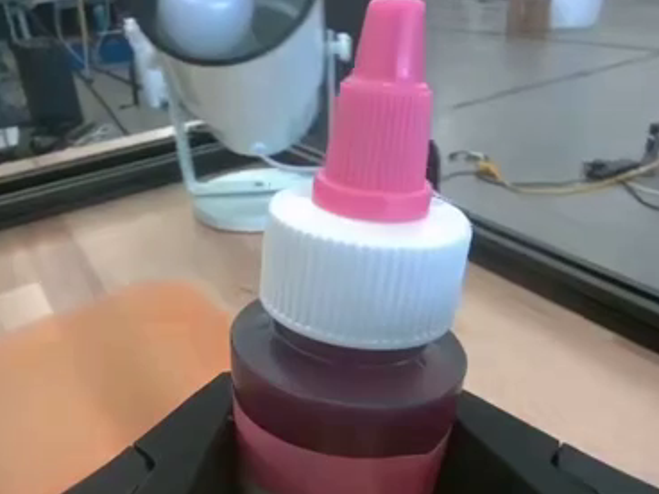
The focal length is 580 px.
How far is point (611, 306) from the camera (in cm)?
28.1
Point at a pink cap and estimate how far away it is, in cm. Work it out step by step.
Pixel: (369, 188)
Opposite edges: (335, 107), (430, 107)
Apparent size = 430 - 335 = 95 px
Physical size ≈ 1.1 cm
Depth = focal length × physical size / apparent size = 580 × 1.1 / 95 = 6.7 cm
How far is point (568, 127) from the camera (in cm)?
294.2
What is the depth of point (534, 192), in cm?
243.5
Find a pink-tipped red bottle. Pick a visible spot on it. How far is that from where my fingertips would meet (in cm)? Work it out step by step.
Where the fingertips would meet: at (326, 391), depth ≈ 10.9 cm
Pink-tipped red bottle: at (350, 364), depth ≈ 7.5 cm
Forward = object depth - fingertip depth = 7.5 - 10.9 = -3.4 cm
Right of the fingertips ≈ 0.0 cm
Down from the fingertips ≈ -0.9 cm
Distance = √(forward² + right² + down²) = √((-3.4)² + 0.0² + (-0.9)²) = 3.5 cm
